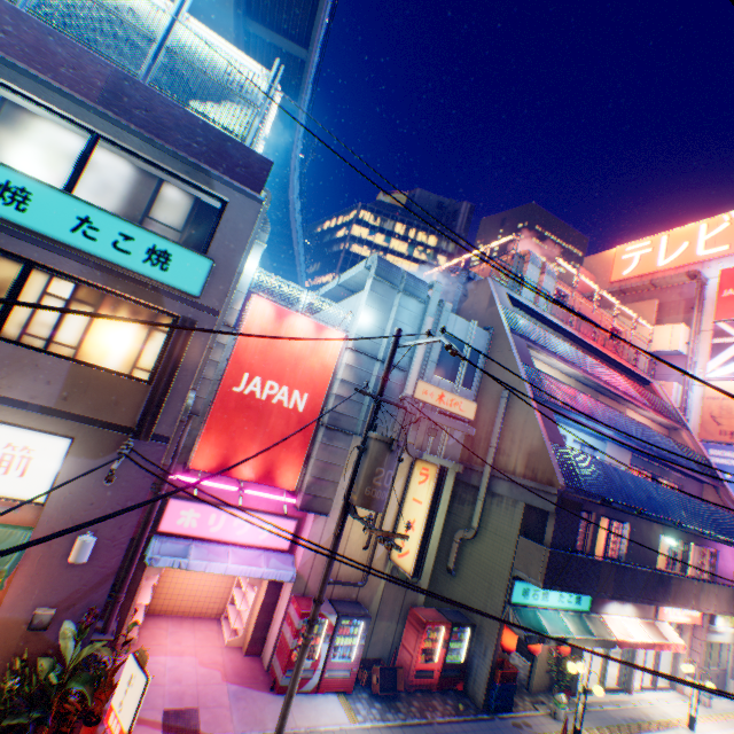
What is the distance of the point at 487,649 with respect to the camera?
12.1 m

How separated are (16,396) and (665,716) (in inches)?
957

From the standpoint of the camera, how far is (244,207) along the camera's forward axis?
29.0 feet

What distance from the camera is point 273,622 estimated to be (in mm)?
11094

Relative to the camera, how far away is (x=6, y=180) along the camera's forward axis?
269 inches

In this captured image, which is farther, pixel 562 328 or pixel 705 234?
pixel 705 234

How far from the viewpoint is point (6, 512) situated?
4039 millimetres

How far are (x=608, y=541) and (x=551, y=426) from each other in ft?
19.9

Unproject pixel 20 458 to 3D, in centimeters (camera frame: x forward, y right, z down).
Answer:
(693, -655, 172)

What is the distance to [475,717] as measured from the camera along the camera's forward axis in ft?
36.7

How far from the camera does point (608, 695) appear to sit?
15.0m

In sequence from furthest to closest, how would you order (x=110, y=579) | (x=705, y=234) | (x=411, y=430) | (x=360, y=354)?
(x=705, y=234) → (x=411, y=430) → (x=360, y=354) → (x=110, y=579)

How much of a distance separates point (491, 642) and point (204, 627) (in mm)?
9249

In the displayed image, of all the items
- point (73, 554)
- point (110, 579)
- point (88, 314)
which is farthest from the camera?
point (110, 579)

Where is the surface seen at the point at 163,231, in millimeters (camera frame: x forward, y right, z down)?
(8586, -4763, -3179)

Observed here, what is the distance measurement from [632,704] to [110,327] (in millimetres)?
22958

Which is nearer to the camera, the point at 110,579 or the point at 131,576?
the point at 110,579

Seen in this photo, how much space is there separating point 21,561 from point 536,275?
23.8m

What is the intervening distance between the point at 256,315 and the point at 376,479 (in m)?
5.71

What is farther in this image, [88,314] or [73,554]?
[73,554]

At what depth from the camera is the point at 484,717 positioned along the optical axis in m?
11.3

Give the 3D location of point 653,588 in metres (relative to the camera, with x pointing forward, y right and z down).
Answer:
(14.22, 11.09, 8.60)

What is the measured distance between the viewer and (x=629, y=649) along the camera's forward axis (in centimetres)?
1603
